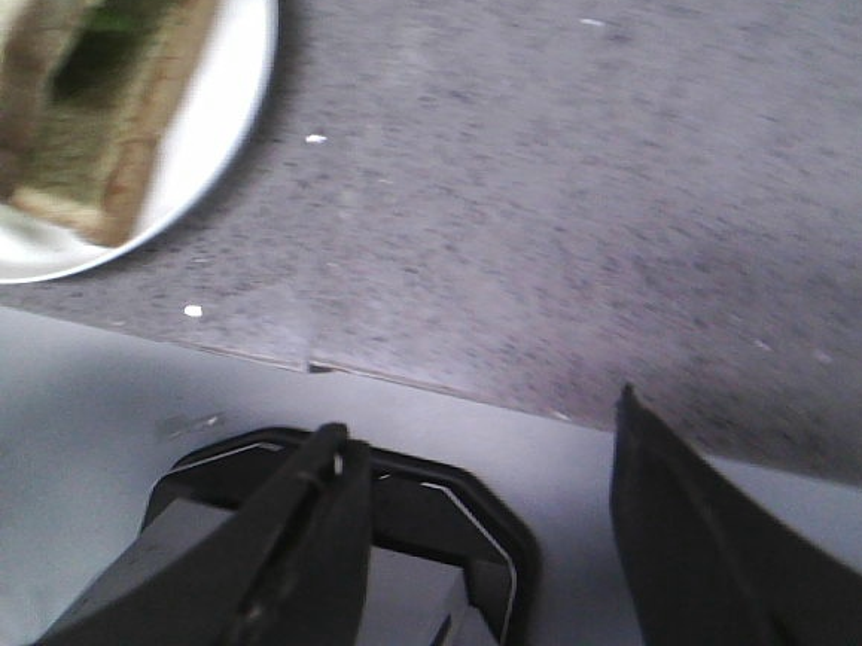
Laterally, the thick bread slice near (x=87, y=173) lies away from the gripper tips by 14 centimeters to the left.
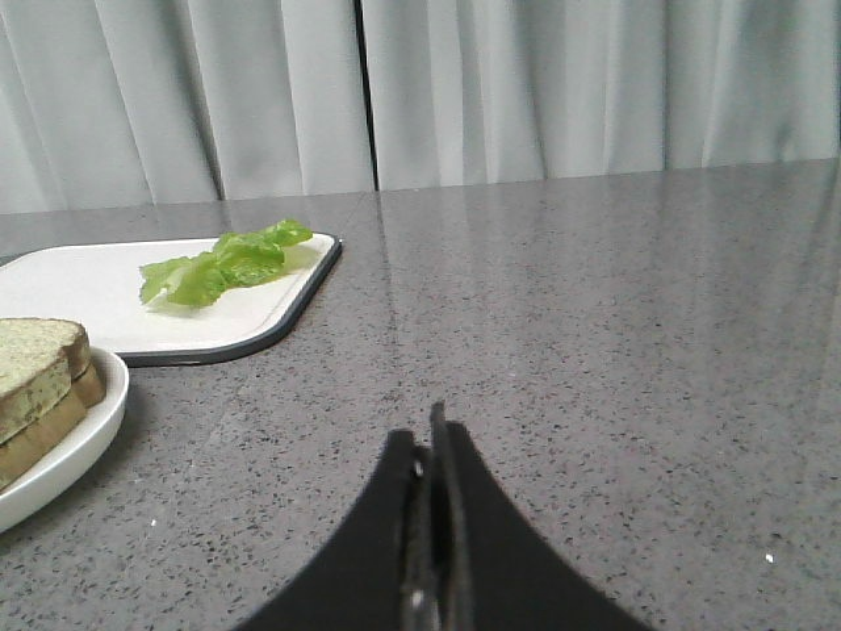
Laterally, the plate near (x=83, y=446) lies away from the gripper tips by 14 centimeters to the left.
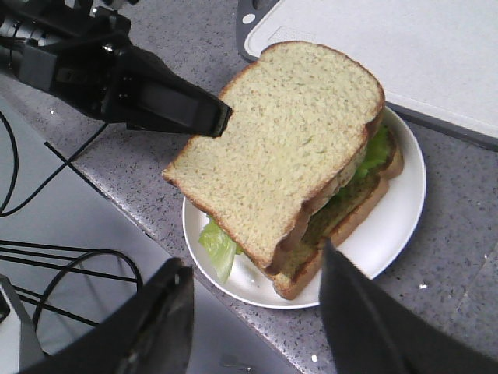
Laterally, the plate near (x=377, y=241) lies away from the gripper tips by 8 centimeters to the right.
